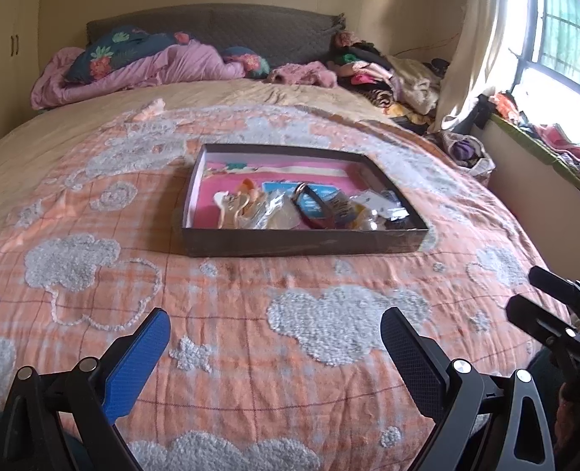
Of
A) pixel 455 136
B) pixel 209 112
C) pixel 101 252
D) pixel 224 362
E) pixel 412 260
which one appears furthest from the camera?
pixel 455 136

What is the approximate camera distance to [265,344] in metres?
0.206

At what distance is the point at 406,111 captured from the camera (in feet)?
5.100

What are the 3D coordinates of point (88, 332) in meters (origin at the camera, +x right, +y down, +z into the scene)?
(-0.183, 0.089, 0.172)

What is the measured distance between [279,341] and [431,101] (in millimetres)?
1886

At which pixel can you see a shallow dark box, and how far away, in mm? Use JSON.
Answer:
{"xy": [299, 245], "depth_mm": 278}

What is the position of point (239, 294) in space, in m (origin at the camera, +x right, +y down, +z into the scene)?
(-0.047, 0.056, 0.238)

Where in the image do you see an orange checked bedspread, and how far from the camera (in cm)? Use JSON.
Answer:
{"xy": [231, 308], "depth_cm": 22.6}

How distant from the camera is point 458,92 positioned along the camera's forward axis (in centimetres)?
133.0

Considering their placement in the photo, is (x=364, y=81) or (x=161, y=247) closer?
(x=161, y=247)

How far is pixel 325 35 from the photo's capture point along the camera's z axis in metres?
1.623

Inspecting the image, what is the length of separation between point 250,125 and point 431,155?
0.529 m

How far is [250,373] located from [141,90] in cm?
141.8

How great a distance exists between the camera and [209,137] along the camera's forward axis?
0.512 m

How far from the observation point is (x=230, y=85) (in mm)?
1141

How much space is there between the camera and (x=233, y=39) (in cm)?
152.7

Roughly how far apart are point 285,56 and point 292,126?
1.500m

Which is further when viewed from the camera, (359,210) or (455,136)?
(455,136)

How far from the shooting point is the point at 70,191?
0.286 m
